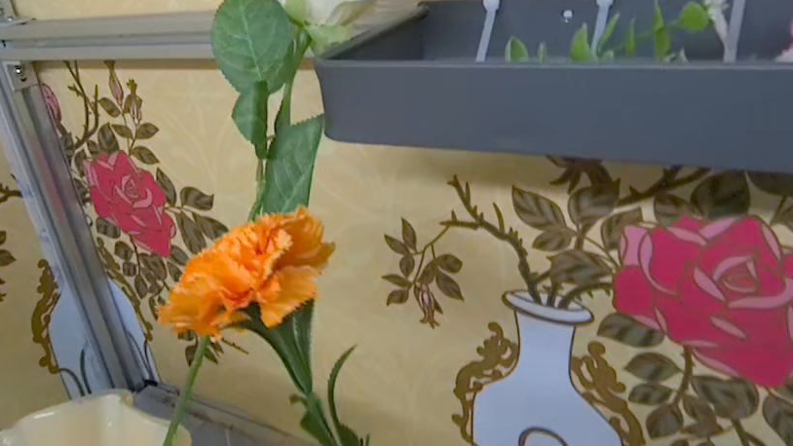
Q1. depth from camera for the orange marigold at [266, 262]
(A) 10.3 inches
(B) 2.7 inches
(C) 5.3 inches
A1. (A) 10.3 inches

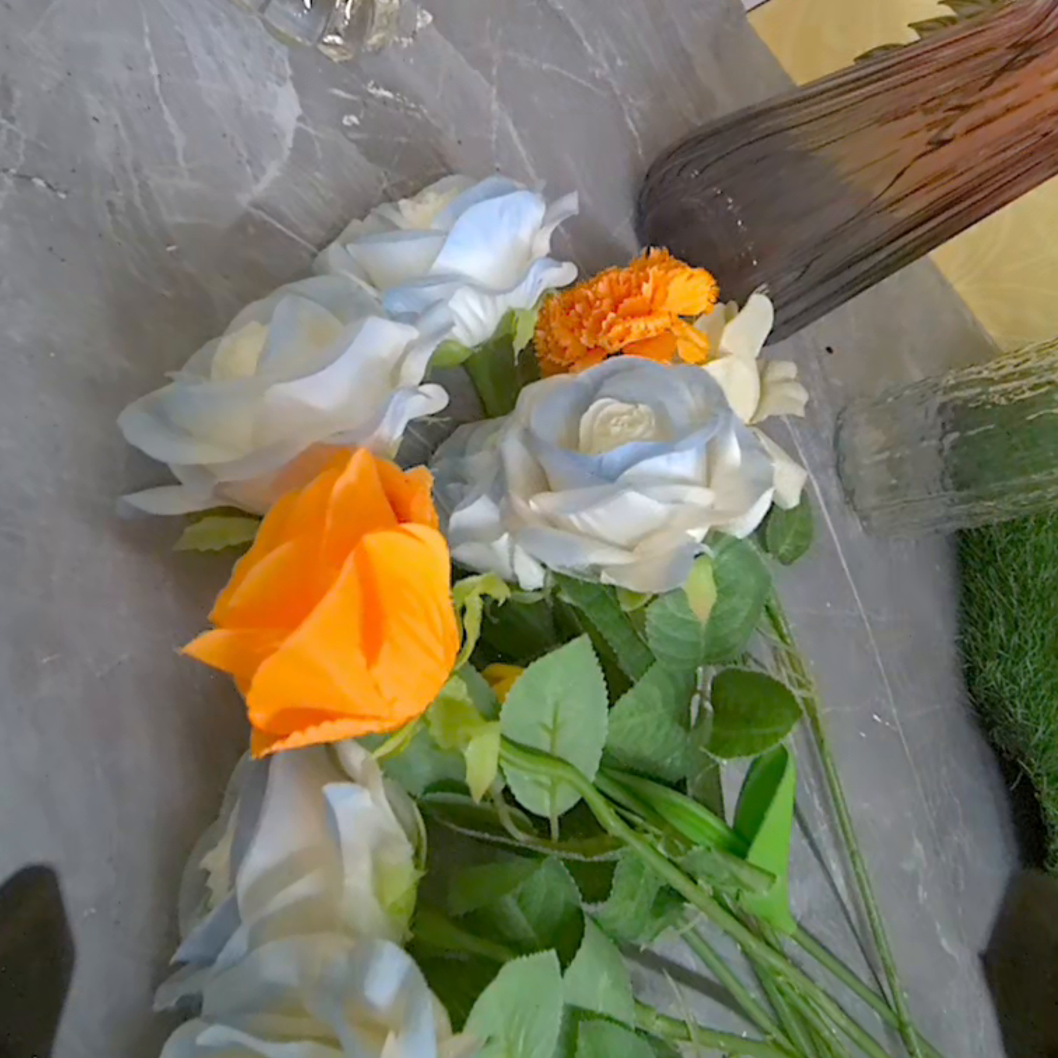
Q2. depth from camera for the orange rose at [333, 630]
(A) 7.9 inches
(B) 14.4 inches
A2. (A) 7.9 inches

